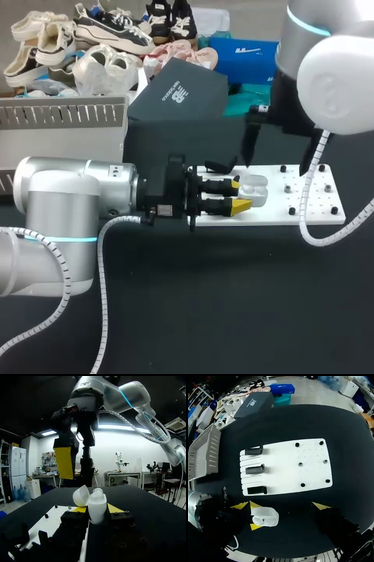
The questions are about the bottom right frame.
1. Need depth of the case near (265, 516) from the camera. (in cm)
Estimated at 12 centimetres.
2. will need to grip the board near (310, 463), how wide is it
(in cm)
It measures about 16 centimetres.
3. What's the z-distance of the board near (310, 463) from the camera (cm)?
About 23 centimetres from the camera.
